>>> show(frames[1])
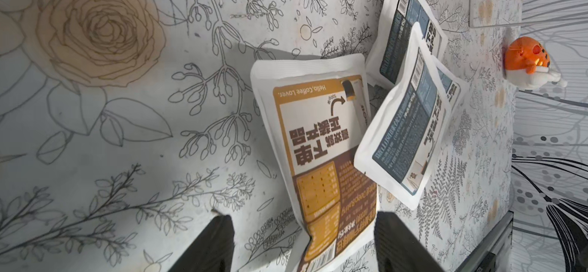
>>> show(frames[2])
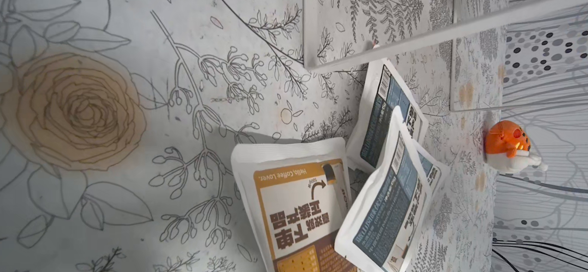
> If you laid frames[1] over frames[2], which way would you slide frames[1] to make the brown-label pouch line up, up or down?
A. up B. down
B.
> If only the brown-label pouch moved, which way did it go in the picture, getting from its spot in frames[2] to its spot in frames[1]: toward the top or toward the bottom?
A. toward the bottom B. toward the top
B.
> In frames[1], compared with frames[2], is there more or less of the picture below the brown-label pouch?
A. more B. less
A.
